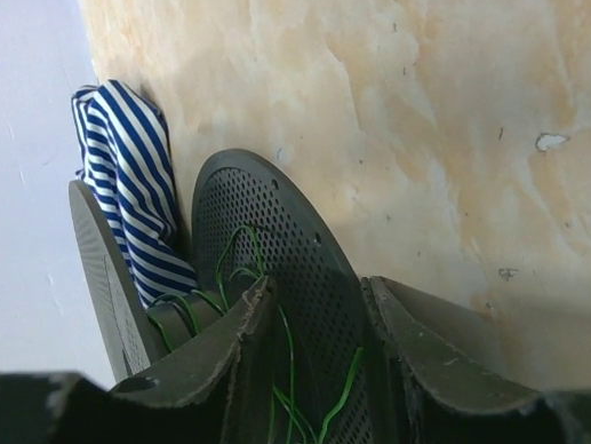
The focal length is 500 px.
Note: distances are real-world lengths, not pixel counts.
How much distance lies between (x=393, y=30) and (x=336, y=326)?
100mm

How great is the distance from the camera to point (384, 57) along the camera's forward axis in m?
0.120

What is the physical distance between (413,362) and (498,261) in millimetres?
36

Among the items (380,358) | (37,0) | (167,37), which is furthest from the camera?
(37,0)

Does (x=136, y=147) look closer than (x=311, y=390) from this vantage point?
No

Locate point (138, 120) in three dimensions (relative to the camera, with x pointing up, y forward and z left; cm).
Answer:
(6.0, 29.8, 9.2)

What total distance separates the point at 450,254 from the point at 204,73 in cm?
15.6

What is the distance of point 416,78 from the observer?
0.113 meters

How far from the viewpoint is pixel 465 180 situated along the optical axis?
0.352ft

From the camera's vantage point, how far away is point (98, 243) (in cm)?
16.0

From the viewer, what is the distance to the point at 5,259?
488mm

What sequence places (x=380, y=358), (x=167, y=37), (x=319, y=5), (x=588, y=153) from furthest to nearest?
1. (x=167, y=37)
2. (x=319, y=5)
3. (x=380, y=358)
4. (x=588, y=153)

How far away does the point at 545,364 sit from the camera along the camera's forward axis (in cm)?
10.1

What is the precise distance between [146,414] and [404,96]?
9.6 cm

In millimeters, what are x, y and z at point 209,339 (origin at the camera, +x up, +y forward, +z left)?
(-23, 97, 17)

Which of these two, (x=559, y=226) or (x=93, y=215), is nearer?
(x=559, y=226)

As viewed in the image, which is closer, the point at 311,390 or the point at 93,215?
the point at 93,215

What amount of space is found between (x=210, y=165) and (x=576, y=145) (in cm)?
18.4

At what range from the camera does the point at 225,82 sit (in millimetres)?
211

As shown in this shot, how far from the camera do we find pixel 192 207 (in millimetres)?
286

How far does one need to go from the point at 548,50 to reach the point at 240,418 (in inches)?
3.22

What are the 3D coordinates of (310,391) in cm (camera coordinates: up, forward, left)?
(-7.1, 20.4, -0.6)

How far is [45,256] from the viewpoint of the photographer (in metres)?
0.503
